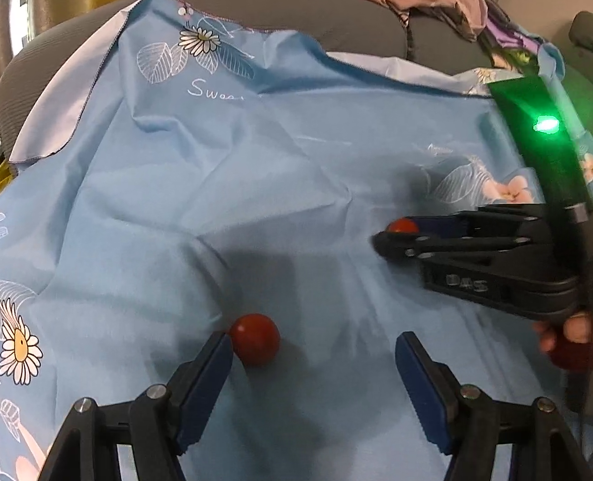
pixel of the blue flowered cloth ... 271,171
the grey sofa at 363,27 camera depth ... 0.38 m.
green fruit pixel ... No green fruit in this image.
